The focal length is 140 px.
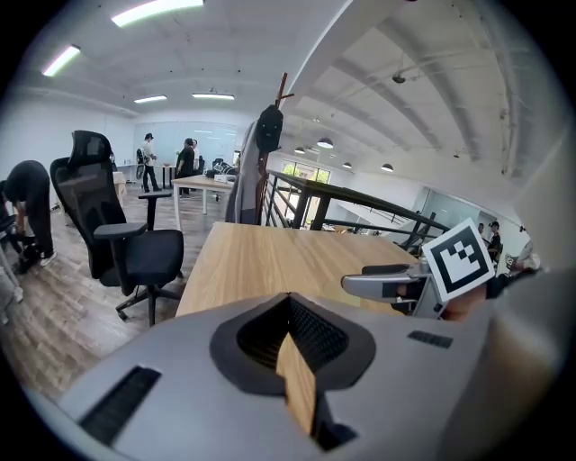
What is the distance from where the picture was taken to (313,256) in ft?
1.647

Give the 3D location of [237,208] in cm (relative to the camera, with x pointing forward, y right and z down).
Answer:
(86.2, -33.1, -12.6)

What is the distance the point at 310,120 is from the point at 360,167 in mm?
3472

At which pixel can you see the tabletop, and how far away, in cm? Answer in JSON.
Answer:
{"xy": [269, 261], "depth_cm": 41.7}

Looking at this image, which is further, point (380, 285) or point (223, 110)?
point (223, 110)

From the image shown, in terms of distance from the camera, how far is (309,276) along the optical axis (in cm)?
38.7

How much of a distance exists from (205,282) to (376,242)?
0.928 meters

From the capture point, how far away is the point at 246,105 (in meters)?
3.386

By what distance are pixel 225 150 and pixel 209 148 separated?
573 millimetres

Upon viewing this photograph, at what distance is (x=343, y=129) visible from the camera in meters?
4.455

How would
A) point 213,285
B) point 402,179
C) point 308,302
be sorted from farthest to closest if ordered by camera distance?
point 402,179 → point 213,285 → point 308,302

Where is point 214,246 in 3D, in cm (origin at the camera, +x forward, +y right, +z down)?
(42.1, -24.3, 6.3)

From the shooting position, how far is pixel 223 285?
0.290 meters

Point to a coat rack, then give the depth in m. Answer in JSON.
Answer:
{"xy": [262, 183], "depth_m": 0.894}

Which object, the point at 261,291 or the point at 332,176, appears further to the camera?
the point at 332,176

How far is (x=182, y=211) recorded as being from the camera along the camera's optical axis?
7.458 feet

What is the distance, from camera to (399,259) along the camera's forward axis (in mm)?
616

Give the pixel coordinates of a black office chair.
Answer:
[135, 242]

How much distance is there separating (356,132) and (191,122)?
6.083 meters

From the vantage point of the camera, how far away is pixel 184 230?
1.714 m
